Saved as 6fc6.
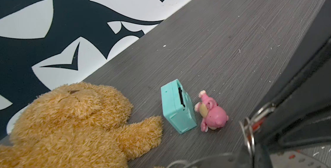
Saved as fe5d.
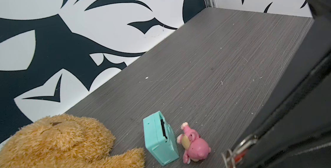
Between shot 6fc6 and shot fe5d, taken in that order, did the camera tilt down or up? up
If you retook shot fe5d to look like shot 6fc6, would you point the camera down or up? down
